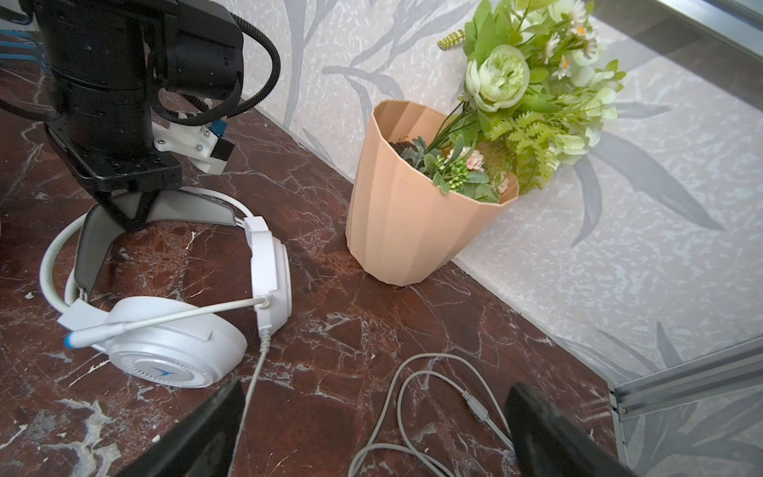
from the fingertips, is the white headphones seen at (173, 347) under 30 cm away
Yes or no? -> Yes.
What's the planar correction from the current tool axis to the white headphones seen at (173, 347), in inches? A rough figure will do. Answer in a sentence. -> The in-plane displacement from the gripper axis to the white headphones seen at (173, 347) amounts to 5 in to the left and 2 in down.
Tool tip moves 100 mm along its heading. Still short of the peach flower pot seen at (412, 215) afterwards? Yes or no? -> Yes.
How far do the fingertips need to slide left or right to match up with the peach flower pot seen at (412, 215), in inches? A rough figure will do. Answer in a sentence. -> Taken left-right from the claw, the peach flower pot seen at (412, 215) is located 2 in to the right.
